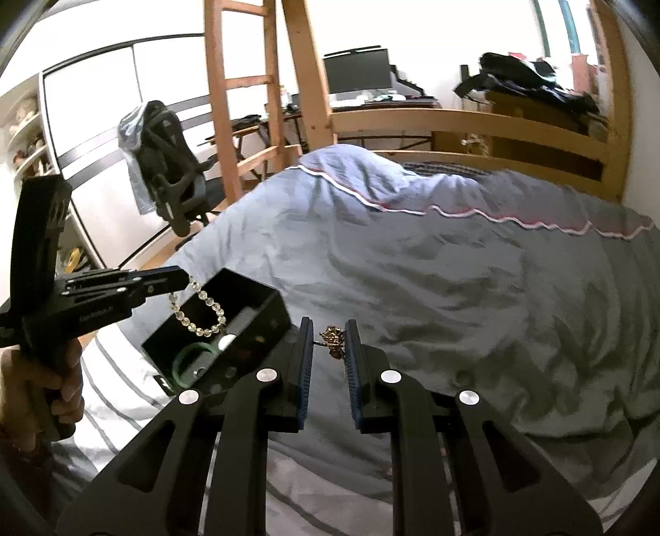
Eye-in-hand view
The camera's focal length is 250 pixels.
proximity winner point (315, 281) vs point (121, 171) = Point (315, 281)
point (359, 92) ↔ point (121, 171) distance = 1.942 m
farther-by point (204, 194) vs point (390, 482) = 1.125 m
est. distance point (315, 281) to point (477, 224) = 0.300 m
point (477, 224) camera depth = 0.397 m
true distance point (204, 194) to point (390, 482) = 1.485 m
